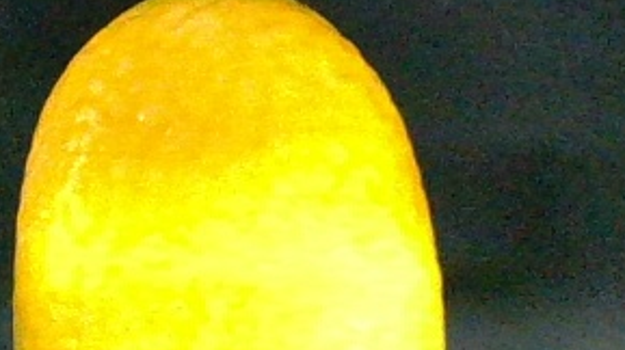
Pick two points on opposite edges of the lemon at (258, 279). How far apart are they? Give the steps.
True span ≈ 4.5 cm
Endpoints: (14, 279), (440, 279)
Span in the image = 440 − 14 = 426 px
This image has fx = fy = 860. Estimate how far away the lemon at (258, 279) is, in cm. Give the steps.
Distance = focal length × true span / span in the image = 860 × 4.5 / 426 = 9.1 cm
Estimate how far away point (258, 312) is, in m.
0.082
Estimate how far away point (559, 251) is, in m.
0.136
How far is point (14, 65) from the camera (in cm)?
15.0
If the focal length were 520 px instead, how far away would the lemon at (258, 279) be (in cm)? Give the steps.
Distance = focal length × true span / span in the image = 520 × 4.5 / 426 = 5.5 cm
